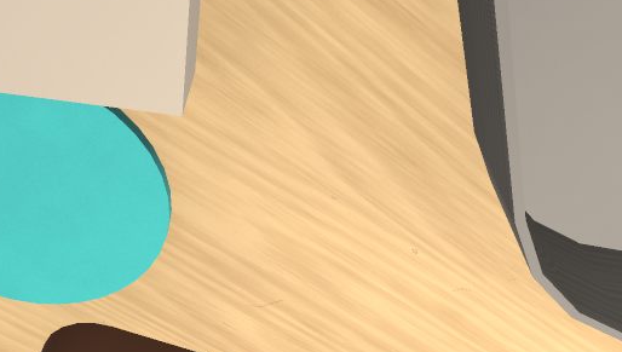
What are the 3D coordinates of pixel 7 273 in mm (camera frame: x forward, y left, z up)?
(205, 102, -33)

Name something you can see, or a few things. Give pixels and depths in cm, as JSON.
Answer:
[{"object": "coaster", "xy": [19, 190], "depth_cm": 18.5}]

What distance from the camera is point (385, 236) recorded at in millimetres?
204

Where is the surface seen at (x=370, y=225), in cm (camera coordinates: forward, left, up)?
(20.1, -1.9, -1.6)

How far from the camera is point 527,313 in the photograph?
226mm

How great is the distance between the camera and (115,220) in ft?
0.631

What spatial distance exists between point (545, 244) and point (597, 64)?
5.3 cm

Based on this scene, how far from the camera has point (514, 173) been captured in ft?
0.462

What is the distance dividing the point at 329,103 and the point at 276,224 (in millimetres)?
47

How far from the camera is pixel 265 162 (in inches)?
7.31

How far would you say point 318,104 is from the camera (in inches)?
6.87

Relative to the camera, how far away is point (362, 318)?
0.226 meters

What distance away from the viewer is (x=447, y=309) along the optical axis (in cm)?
22.4
